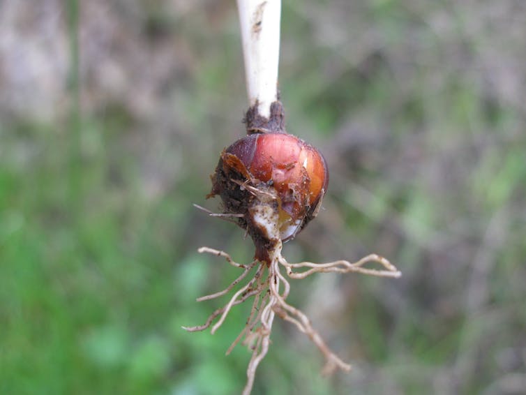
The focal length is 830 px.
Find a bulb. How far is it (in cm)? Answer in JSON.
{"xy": [273, 177], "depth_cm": 14.9}
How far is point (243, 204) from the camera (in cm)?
15.4
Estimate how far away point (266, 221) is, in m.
0.154
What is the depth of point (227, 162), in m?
0.150
